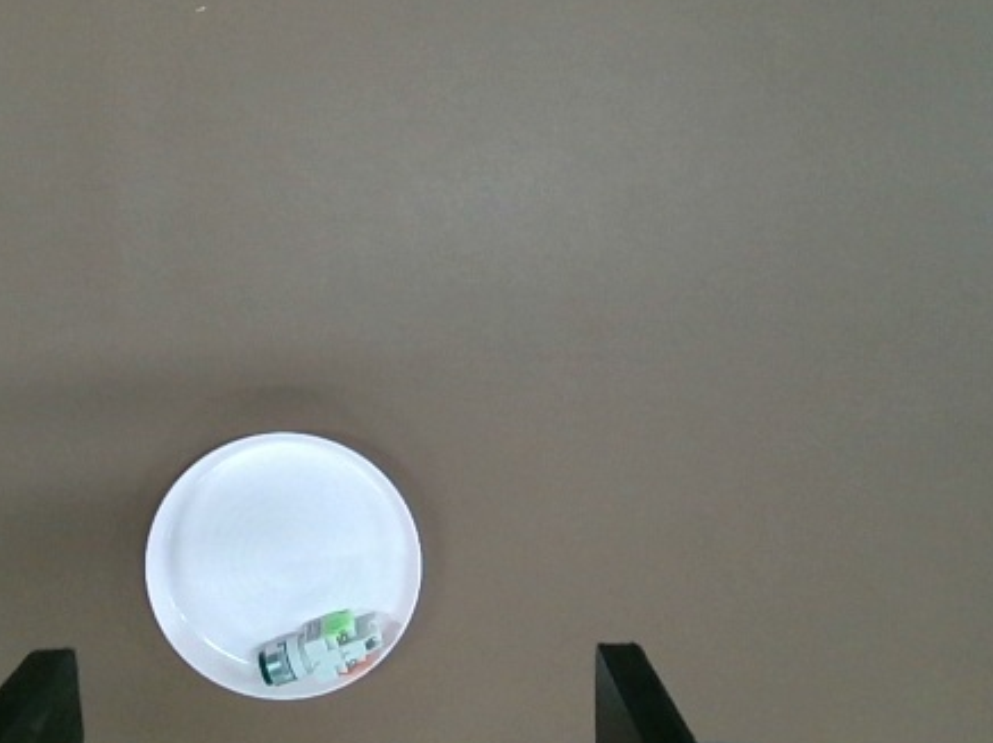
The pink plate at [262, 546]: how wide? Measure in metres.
0.182 m wide.
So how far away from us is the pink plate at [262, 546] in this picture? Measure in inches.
It's 23.6 in away.
